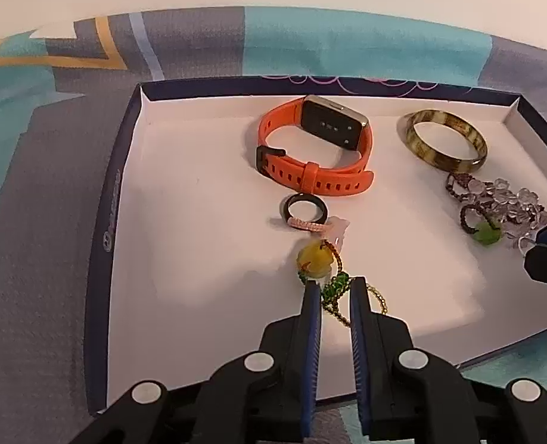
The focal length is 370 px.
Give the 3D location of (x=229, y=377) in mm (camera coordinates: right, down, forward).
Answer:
(-11, 35, 78)

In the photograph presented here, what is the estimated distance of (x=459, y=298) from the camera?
0.159m

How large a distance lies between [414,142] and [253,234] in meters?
0.124

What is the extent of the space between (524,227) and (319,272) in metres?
0.133

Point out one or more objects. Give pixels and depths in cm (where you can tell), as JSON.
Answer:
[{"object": "small pink charm", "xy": [334, 227], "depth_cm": 17.2}, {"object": "yellow pendant", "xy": [314, 259], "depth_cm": 15.8}, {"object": "black ring", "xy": [304, 209]}, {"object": "orange smartwatch", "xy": [314, 150], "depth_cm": 21.8}]

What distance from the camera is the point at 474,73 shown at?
1.052 feet

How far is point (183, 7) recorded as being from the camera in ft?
0.845

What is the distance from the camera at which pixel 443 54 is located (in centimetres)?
30.0

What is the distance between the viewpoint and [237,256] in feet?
0.553

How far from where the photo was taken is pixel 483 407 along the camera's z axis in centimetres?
6.4

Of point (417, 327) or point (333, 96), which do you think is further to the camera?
point (333, 96)

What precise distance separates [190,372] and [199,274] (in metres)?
0.045

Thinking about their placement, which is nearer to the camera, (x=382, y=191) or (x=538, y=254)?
(x=538, y=254)

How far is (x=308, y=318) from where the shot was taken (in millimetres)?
100

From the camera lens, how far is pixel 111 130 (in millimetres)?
219

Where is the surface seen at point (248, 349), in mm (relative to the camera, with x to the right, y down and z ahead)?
(-11, 51, 142)

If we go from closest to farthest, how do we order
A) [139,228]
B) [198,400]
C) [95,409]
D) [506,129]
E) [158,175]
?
[198,400]
[95,409]
[139,228]
[158,175]
[506,129]

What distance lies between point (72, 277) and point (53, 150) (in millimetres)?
96
